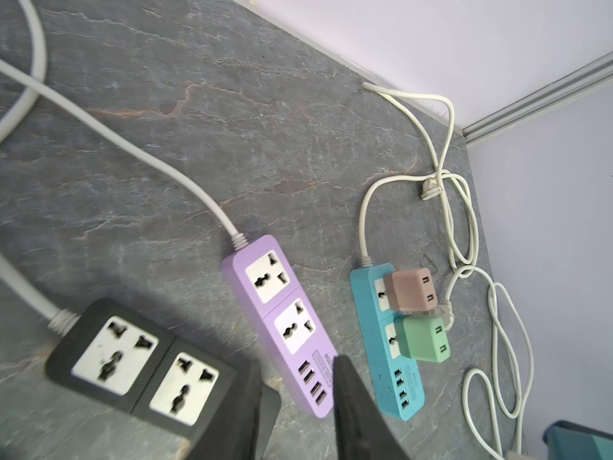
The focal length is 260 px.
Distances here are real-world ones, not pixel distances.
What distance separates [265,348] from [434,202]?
394 millimetres

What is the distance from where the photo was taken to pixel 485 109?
613mm

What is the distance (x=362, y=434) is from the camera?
0.06m

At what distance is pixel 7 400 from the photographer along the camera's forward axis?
14.8 cm

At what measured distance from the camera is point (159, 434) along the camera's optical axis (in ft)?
0.61

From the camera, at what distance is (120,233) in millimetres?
197

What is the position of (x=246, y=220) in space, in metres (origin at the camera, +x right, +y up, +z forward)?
(-0.062, 0.009, 0.262)

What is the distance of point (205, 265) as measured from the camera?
23.0cm

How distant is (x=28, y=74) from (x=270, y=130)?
0.681 ft

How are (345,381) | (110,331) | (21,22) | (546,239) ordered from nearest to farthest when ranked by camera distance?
(345,381) < (110,331) < (21,22) < (546,239)

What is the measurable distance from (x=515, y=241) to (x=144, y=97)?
0.73 metres

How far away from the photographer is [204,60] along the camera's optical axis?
27.1 cm

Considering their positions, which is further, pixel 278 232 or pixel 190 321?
pixel 278 232

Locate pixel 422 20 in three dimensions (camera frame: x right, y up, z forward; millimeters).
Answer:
(171, 292, 391)

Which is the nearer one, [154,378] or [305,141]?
[154,378]

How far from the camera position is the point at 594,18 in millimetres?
426

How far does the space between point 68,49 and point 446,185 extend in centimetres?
57.8
